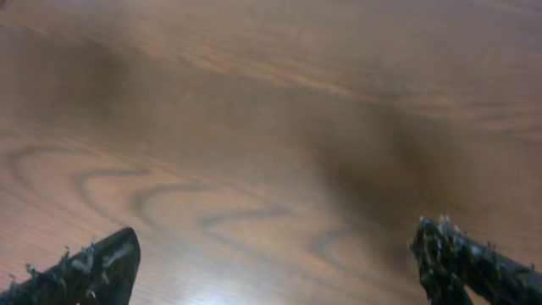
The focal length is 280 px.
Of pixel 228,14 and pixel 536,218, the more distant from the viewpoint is pixel 228,14.
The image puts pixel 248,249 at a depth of 32.9cm.
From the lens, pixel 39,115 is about 41.0cm away.
